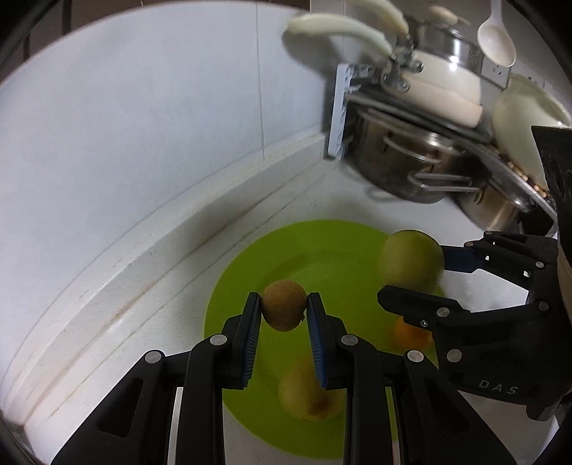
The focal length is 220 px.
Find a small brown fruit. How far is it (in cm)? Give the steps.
Location: (285, 296)
Edge pixels: (284, 279), (284, 331)
Span in the image = 331 - 279 = 52 px
Actual span: about 2.8 cm
Depth = focal length * actual span / span in the image = 220 * 2.8 / 52 = 11.8 cm
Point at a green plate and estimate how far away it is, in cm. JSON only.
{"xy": [328, 255], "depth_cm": 21.4}
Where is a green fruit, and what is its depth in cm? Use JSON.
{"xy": [412, 262], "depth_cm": 12.3}
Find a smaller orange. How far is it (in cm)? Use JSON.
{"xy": [408, 338], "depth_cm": 13.7}
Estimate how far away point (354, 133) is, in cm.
30.5
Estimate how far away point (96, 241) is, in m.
0.14
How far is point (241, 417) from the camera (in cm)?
11.3
